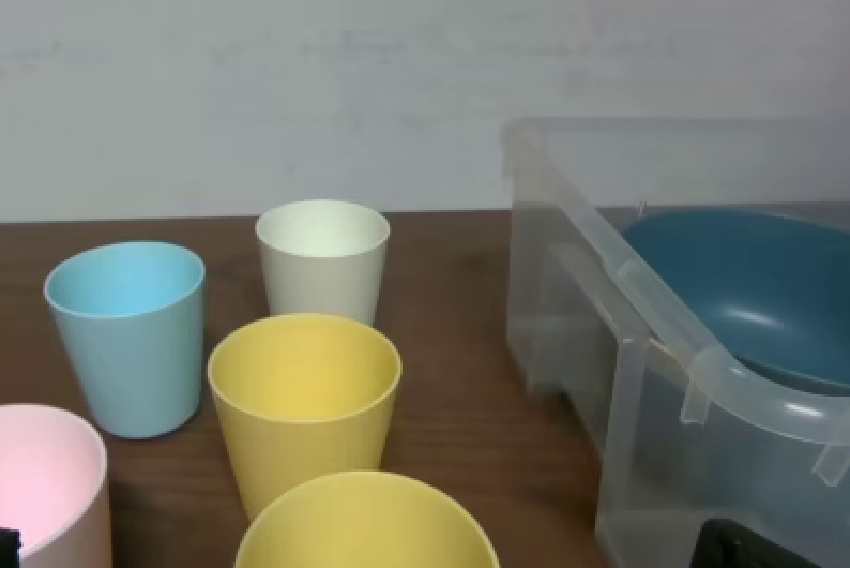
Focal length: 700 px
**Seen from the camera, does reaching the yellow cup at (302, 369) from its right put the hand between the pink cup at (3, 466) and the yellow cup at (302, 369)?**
No

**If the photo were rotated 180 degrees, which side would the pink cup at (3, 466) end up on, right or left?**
Right

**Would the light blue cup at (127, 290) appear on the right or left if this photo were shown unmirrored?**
Left

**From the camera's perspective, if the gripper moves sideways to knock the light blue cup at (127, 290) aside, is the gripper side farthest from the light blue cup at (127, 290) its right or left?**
Right

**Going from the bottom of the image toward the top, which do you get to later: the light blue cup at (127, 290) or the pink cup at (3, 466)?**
The light blue cup

